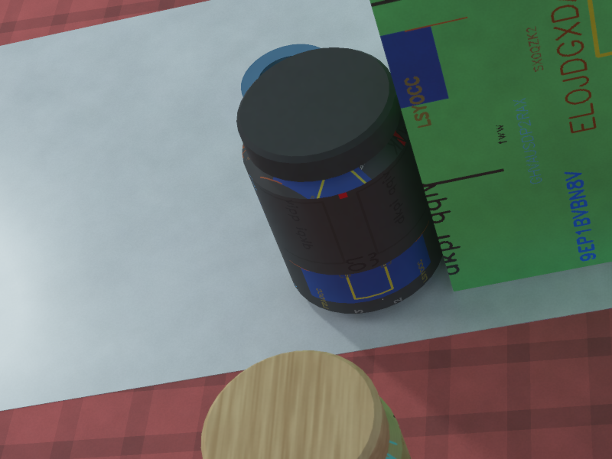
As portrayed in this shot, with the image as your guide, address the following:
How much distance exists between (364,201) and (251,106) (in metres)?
0.062

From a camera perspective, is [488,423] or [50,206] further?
[50,206]

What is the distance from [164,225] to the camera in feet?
2.339

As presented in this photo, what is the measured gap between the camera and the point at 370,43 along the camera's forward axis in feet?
2.505

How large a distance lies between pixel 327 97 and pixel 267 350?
4.88 inches

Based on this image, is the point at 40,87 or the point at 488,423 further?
the point at 40,87

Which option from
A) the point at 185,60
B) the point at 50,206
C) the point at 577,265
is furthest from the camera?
the point at 185,60

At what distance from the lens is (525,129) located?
1.856 ft

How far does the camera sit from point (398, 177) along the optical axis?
1.940 feet

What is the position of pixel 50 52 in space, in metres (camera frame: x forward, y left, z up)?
(0.831, 0.148, 0.102)

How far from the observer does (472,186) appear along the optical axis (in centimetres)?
58.8

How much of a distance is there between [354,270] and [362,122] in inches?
2.84

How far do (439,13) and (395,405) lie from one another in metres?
0.175

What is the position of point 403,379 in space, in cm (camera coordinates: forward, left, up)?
(61.4, -4.2, -6.4)

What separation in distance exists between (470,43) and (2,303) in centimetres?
29.2

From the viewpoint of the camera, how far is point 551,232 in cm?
61.0

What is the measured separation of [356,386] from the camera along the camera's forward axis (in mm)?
445

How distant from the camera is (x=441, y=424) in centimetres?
59.4

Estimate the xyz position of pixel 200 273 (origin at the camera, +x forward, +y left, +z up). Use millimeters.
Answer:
(685, 50, -21)

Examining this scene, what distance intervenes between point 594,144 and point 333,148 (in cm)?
10.4

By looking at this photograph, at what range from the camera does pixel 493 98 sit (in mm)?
553

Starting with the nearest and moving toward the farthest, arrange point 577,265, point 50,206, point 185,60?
1. point 577,265
2. point 50,206
3. point 185,60

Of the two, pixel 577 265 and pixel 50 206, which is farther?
pixel 50 206
